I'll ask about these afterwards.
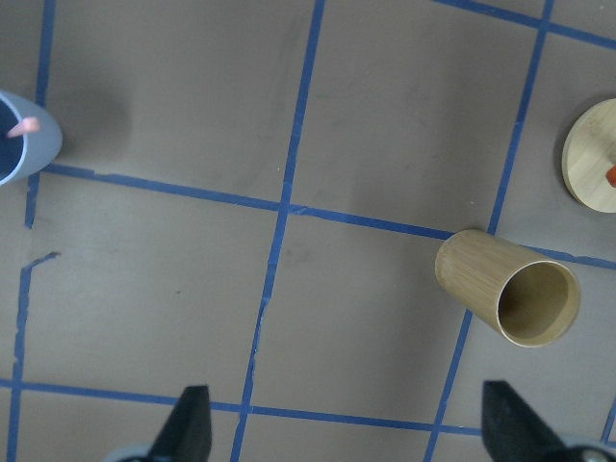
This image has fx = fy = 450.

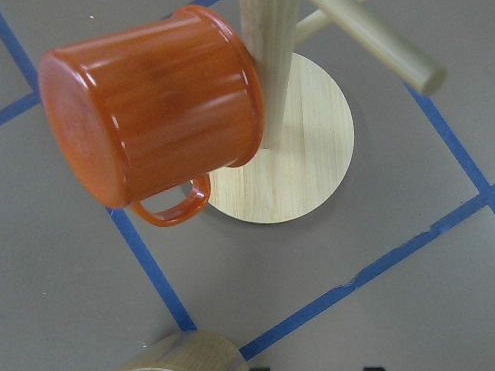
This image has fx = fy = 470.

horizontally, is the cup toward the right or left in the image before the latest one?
right
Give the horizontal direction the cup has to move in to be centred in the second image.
right
